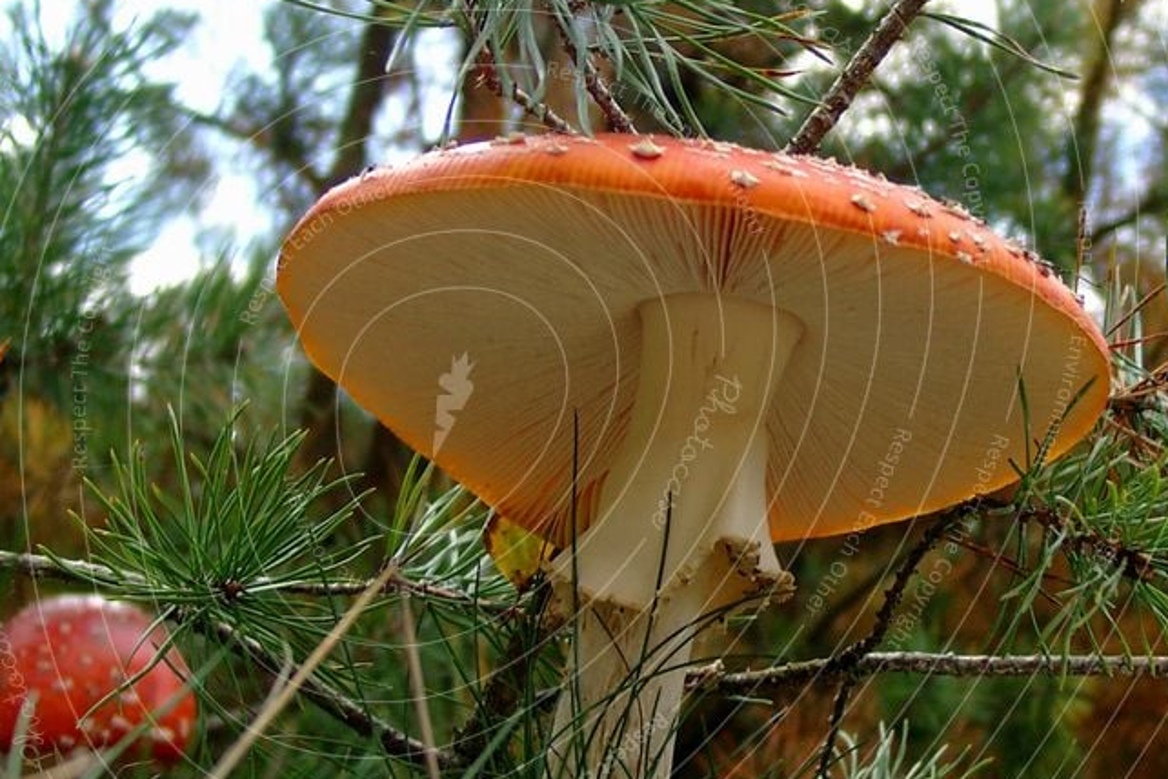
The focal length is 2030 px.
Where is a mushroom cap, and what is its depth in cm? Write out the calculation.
Location: (635, 222)
Endpoints: (279, 273), (1108, 368)
Apparent size = √((1108 − 279)² + (368 − 273)²) = 834 px
Actual size ≈ 16.3 cm
Distance = focal length × actual size / apparent size = 2030 × 16.3 / 834 = 39.7 cm
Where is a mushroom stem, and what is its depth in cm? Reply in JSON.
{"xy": [670, 545], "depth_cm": 39.3}
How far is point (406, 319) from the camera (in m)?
0.41
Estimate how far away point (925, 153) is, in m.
0.52
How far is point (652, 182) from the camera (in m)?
0.33
